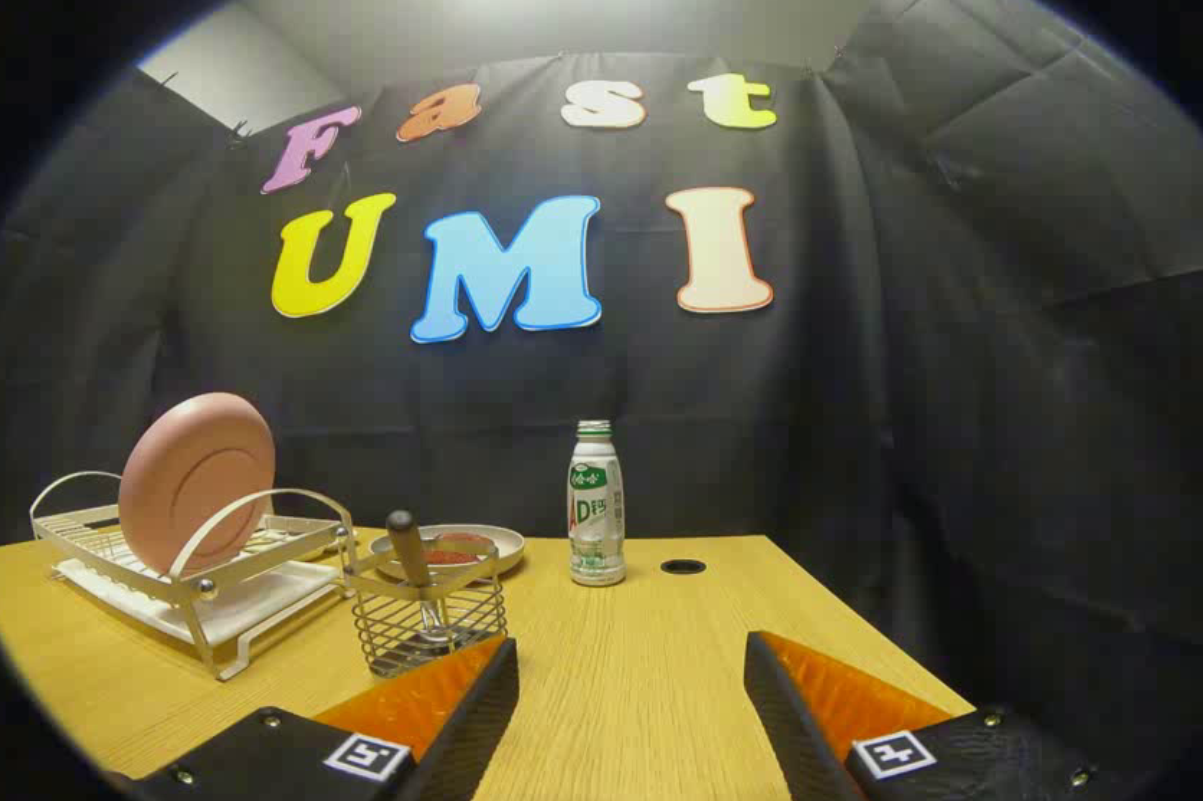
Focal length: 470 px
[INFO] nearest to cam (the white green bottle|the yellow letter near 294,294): The white green bottle.
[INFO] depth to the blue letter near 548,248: 727mm.
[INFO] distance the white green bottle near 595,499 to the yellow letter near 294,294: 837mm.
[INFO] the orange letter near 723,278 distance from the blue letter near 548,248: 303mm.
